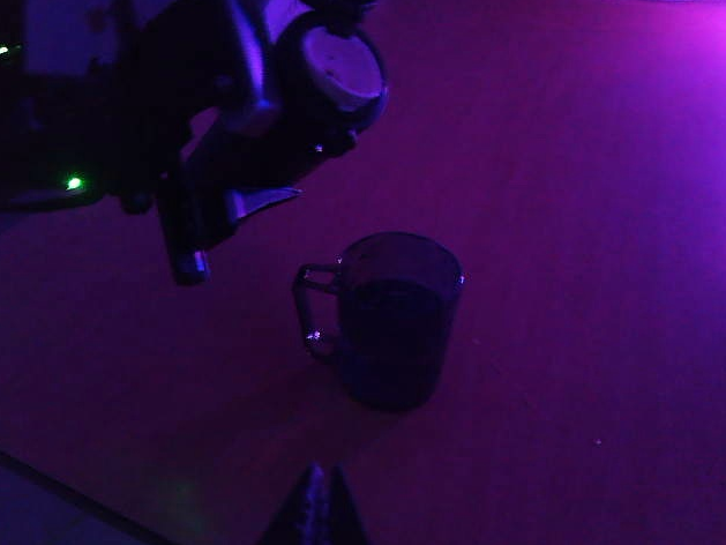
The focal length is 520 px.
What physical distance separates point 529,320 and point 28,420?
0.369 meters

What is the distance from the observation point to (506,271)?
46.9 cm

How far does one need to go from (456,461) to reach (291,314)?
0.173 metres

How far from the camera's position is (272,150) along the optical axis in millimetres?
279

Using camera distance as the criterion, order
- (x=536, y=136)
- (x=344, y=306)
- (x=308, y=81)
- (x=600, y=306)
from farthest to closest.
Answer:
1. (x=536, y=136)
2. (x=600, y=306)
3. (x=344, y=306)
4. (x=308, y=81)

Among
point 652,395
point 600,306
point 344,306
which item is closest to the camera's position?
point 344,306

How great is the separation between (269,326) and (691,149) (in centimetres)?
55.8

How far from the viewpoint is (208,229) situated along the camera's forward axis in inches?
11.69

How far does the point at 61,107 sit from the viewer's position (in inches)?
9.85

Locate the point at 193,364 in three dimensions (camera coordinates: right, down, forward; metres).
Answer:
(-0.125, 0.068, 0.389)

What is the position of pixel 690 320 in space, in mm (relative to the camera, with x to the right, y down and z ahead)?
(268, 39, 428)

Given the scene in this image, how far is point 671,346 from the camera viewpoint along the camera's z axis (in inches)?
16.01

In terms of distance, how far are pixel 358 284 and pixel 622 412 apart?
0.203 m

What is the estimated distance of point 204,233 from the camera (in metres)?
0.297

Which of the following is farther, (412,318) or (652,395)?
(652,395)

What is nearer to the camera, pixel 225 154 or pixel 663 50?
pixel 225 154

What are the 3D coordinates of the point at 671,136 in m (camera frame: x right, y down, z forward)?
(0.388, -0.171, 0.660)

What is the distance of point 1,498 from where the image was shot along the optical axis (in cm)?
31.4

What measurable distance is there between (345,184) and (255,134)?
316mm

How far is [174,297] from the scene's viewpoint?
0.441 m

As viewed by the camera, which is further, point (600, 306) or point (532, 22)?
point (532, 22)

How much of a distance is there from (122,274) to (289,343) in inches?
6.70

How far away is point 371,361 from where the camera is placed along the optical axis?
331 mm
